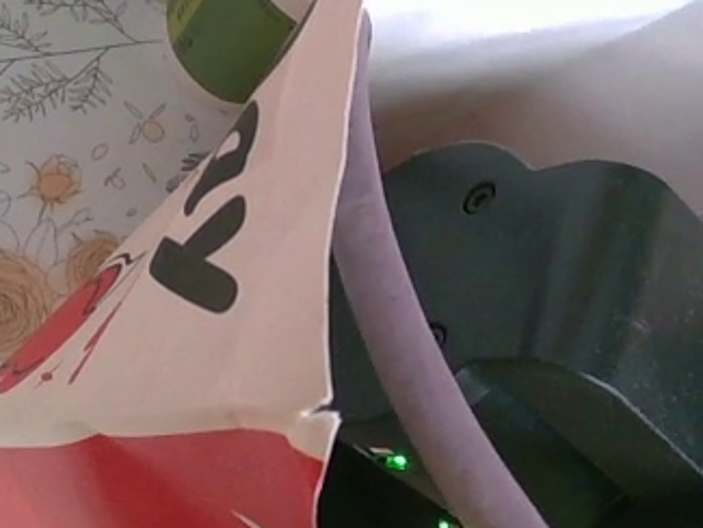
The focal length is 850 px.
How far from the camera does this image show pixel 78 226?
32.7 centimetres

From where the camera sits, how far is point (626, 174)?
124 mm

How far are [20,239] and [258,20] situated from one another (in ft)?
0.398

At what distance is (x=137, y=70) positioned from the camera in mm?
355

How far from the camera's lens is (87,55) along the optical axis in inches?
13.55

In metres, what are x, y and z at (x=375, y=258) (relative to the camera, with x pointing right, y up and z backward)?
(0.003, 0.001, -0.105)

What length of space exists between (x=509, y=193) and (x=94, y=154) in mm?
242

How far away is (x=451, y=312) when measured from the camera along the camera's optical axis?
129 mm

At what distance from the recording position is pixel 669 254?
0.408 feet

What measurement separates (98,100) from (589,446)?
269 millimetres

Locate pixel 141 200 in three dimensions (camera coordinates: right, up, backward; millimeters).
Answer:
(-87, 26, -343)

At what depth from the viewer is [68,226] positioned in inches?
12.79

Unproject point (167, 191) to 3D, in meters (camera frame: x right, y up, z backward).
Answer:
(-0.077, 0.030, -0.350)

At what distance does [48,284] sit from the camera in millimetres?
316

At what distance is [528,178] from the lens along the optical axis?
0.134m

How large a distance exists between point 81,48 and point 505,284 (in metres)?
0.272
